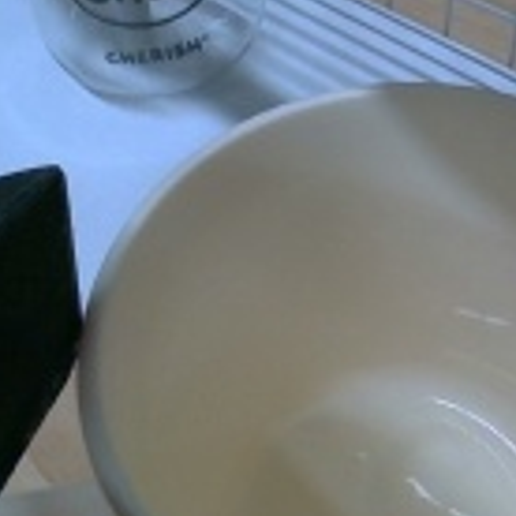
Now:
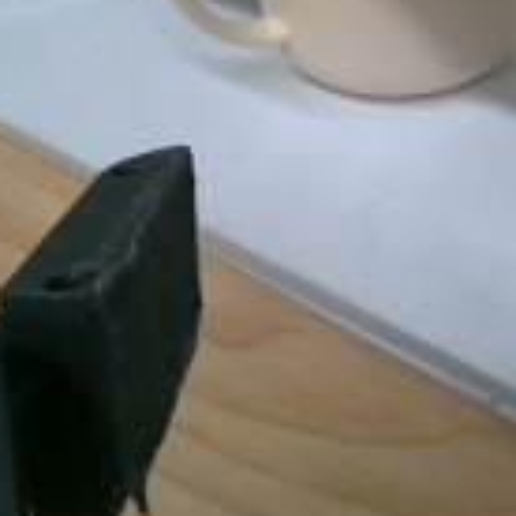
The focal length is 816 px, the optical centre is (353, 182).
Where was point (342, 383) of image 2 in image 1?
out of view
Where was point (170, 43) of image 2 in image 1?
hidden
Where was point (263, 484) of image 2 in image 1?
out of view
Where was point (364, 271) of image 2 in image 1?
out of view
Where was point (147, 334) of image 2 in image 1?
on the gripper
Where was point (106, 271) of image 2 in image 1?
on the gripper
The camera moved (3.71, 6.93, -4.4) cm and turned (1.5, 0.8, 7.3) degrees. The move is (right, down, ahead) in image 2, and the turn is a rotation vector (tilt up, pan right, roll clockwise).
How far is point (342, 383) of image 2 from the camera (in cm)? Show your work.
Match in image 1: out of view, so can't triangulate
Estimated depth ~ 19.5 cm
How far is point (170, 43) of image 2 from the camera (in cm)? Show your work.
Match in image 1: hidden, so can't triangulate
Estimated depth ~ 26.4 cm
